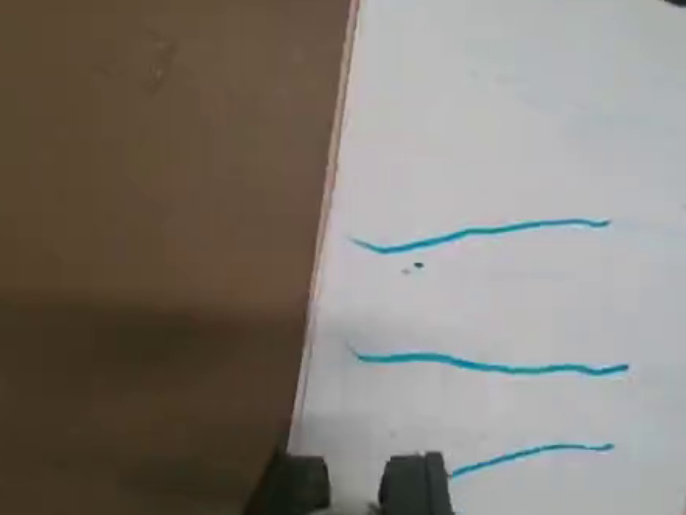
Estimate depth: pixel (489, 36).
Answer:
Maybe 26.4 cm.
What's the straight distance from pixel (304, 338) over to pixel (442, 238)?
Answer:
About 7.6 cm.
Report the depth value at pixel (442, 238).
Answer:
About 27.0 cm from the camera.
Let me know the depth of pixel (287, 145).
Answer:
The depth is 25.9 cm.
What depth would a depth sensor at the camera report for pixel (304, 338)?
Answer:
The camera is 26.8 cm from pixel (304, 338).
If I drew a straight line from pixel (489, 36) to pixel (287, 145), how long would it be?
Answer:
Around 10.0 cm, point to point.
